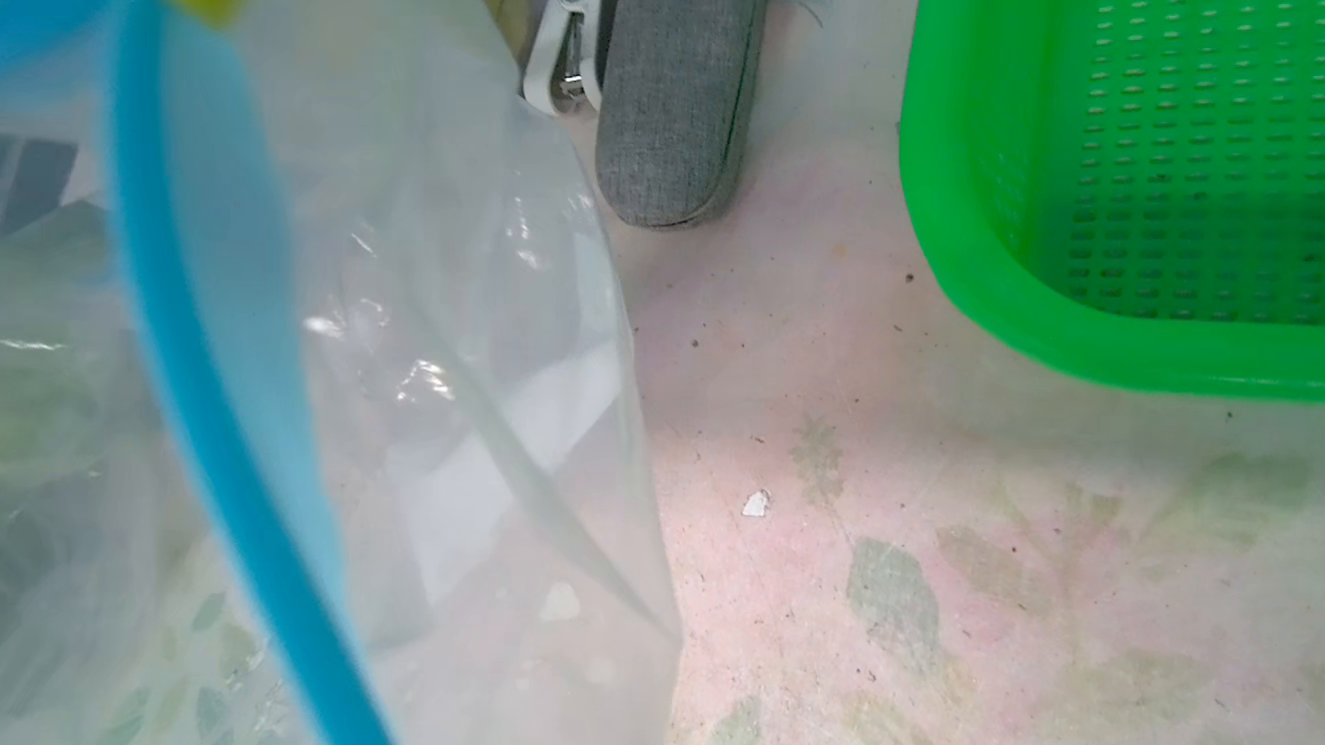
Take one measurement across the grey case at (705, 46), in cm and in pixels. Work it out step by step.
Real span ≈ 6.4 cm
Edge pixels: (613, 32), (757, 54)
Apparent span = √((757 − 613)² + (54 − 32)²) = 146 px
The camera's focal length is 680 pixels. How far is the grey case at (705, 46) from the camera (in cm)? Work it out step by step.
Distance = focal length × real span / apparent span = 680 × 6.4 / 146 = 29.8 cm
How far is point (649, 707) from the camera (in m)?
0.28
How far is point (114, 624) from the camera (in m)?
0.39
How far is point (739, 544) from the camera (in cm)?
27.9
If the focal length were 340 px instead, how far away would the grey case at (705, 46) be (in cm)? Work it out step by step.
Distance = focal length × real span / apparent span = 340 × 6.4 / 146 = 14.9 cm
